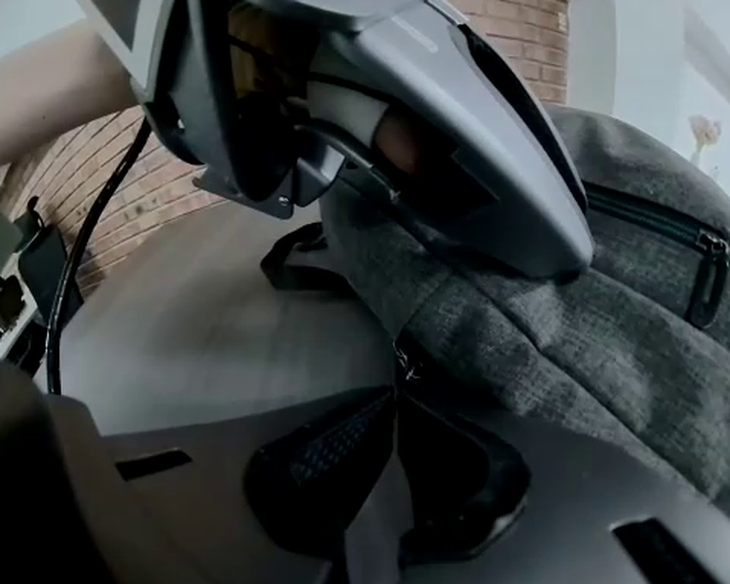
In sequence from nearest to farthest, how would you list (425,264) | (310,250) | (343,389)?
(425,264)
(343,389)
(310,250)

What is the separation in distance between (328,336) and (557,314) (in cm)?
16.9

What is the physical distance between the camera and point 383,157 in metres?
0.065

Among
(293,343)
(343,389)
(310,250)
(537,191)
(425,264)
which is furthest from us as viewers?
(310,250)

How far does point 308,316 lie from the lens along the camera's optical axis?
0.223m

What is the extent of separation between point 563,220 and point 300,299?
0.230 metres

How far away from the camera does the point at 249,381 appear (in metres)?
0.180

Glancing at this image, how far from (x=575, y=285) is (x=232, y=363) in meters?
0.250

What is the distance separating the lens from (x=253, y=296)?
0.264 meters

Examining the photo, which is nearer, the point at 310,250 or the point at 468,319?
the point at 468,319

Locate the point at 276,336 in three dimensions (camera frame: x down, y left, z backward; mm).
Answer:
(41, 83, -212)

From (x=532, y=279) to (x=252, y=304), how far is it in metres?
0.264

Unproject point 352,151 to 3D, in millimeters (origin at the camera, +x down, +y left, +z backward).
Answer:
(-45, 5, -67)

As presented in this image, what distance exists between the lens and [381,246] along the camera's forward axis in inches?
4.62

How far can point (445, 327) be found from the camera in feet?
0.305

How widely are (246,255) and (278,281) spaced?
0.129 m

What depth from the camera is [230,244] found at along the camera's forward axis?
39.2 centimetres

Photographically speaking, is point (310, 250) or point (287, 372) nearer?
point (287, 372)

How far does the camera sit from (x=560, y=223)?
2.20 inches

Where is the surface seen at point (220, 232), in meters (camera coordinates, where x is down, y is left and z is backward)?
(-0.123, 0.316, -0.458)

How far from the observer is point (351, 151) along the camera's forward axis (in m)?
0.067

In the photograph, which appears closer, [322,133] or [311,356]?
[322,133]

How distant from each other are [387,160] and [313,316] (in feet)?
0.585
